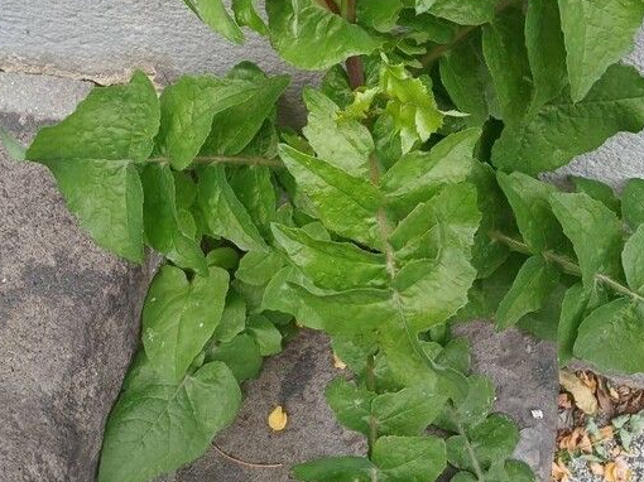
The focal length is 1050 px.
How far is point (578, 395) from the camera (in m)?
0.612
